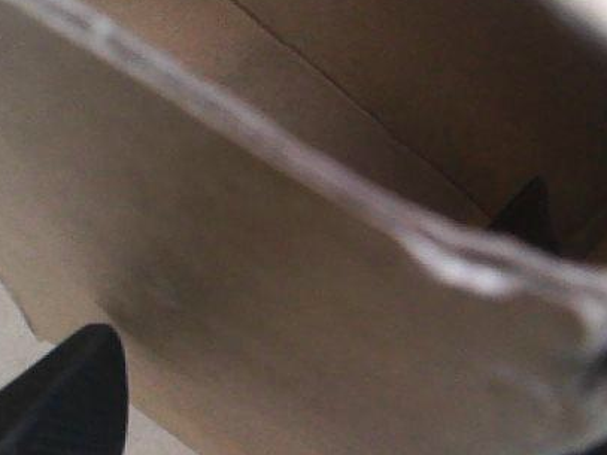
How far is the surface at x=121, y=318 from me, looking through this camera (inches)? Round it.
~5 inches.

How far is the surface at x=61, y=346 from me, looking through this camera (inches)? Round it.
~4 inches.

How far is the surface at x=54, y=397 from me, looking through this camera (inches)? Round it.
~4 inches.

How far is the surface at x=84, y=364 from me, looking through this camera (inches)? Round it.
~4 inches.

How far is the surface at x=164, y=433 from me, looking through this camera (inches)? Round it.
~9 inches.

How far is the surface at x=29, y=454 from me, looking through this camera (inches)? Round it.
~4 inches.

